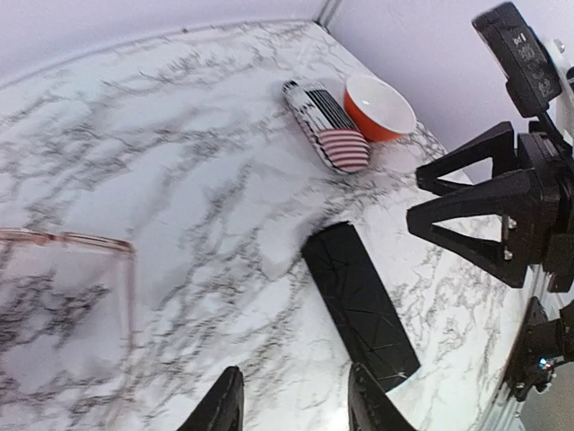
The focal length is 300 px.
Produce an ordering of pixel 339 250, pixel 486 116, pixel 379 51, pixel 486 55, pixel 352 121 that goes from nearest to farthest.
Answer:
1. pixel 339 250
2. pixel 352 121
3. pixel 486 55
4. pixel 486 116
5. pixel 379 51

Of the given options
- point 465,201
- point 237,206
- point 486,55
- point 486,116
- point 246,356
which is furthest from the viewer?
point 486,116

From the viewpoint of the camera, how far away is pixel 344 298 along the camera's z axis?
0.260 meters

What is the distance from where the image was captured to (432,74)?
51.6 cm

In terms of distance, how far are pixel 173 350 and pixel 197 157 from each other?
0.636 feet

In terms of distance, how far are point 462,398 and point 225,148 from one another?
0.410m

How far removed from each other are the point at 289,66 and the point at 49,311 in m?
0.457

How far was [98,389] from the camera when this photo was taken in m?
0.179

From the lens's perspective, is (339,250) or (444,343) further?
(444,343)

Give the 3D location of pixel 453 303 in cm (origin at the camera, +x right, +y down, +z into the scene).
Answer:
(20.8, 10.5, 34.6)

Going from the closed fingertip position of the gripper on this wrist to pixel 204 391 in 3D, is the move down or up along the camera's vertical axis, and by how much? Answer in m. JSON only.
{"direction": "down", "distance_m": 0.083}

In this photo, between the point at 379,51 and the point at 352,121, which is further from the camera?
the point at 379,51

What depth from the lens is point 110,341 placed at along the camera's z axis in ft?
0.656

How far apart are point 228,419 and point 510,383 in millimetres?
456

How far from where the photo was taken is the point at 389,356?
244mm

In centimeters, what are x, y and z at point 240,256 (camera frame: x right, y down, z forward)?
(-4.8, 3.2, 27.6)

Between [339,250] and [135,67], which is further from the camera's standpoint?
[135,67]

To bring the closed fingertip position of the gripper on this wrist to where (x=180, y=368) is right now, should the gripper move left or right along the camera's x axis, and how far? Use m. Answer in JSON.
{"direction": "left", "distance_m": 0.091}

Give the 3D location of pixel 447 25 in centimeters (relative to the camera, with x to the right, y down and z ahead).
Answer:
(29.5, -37.4, 44.4)

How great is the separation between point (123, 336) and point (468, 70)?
654 millimetres

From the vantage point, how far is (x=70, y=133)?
0.857 ft

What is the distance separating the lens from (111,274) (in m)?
0.224

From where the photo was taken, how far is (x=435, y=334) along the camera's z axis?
0.314 m

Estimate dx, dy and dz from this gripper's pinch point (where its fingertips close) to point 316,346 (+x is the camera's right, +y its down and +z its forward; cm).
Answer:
(2.1, 6.1, 16.9)

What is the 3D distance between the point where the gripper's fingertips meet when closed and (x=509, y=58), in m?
0.157

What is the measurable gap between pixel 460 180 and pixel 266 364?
17.73 inches

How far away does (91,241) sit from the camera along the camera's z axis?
0.228m
